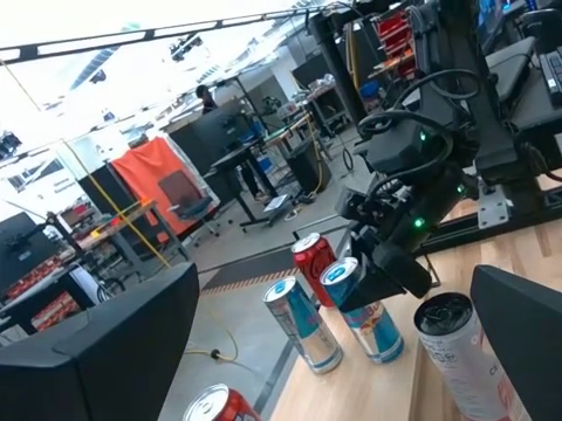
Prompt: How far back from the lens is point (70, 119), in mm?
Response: The camera is 5167 mm from point (70, 119).

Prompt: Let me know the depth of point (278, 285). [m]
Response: The depth is 0.518 m.

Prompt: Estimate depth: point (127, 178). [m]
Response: Looks like 5.167 m.

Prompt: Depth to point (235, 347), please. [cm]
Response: The camera is 264.1 cm from point (235, 347).

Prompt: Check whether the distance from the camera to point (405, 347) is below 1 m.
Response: yes

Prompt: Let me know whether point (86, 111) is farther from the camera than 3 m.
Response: yes

